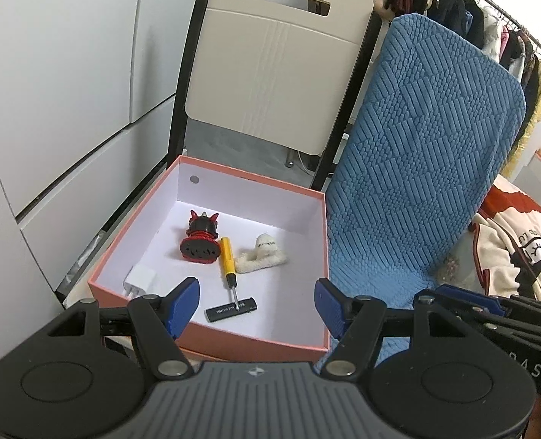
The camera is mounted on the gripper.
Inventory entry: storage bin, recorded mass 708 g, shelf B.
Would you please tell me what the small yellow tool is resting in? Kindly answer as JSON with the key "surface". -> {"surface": "an open box with a white interior"}
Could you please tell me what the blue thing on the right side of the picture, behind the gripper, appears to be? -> It appears to be a large piece of blue textured fabric, like a blanket or cover.
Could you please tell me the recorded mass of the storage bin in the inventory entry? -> The recorded mass of the storage bin is 708 g.
If I drew a straight line from the box near x=217, y=342 to point x=452, y=123, how long would it be? -> 55.3cm
Would you say point x=452, y=123 is behind the box near x=217, y=342, depth-wise, from the camera's view? Yes or no? -> yes
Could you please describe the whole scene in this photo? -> An open box with a white interior and a reddish rim holds a handful of small objects, including a black and red one and a yellow tool. Black gripper parts are visible along the bottom of the view. Around the box are white panels, a blue textured cloth and some clothes hanging at the upper right.
